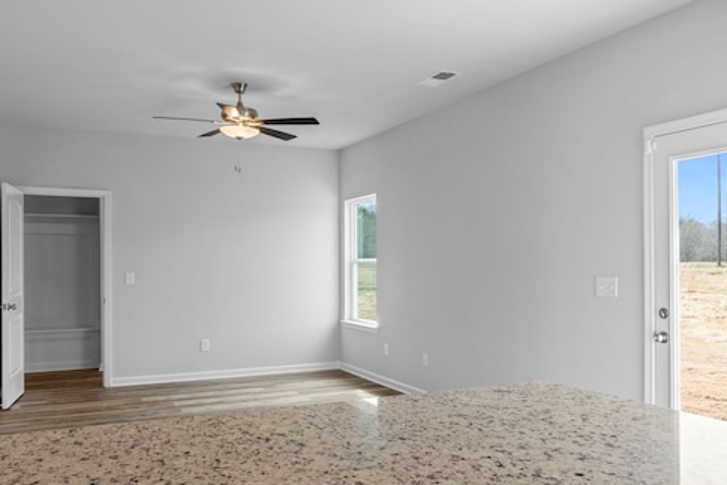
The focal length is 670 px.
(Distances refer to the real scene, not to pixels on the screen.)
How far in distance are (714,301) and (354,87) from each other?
2996 mm

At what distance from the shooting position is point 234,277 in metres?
7.32

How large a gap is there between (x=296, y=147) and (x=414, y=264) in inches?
88.2

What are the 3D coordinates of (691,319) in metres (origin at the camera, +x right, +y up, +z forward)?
(1.72, -0.41, 3.46)

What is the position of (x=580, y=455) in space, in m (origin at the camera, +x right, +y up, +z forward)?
(0.38, -0.37, 1.14)

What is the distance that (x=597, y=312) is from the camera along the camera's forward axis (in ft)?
13.2

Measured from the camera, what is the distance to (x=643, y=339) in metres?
3.69

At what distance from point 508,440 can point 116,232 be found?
6.27 m

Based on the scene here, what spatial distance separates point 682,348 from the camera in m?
3.49

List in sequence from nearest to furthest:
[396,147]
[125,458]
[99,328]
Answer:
[125,458] < [396,147] < [99,328]

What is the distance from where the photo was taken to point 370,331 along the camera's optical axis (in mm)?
7038

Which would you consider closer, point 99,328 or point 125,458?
point 125,458

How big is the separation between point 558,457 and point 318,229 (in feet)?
22.0

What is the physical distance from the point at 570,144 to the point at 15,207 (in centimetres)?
480

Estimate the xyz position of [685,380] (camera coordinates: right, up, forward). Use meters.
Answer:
(1.70, -0.73, 3.47)

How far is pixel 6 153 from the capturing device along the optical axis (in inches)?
255

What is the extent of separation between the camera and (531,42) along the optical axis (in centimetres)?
411

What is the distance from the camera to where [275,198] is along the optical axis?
7.54m

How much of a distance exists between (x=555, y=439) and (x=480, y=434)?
14 centimetres

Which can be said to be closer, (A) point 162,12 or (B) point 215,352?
(A) point 162,12

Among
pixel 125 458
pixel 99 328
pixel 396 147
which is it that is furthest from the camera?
pixel 99 328

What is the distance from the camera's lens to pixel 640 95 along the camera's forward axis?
377cm

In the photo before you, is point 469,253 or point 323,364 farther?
point 323,364
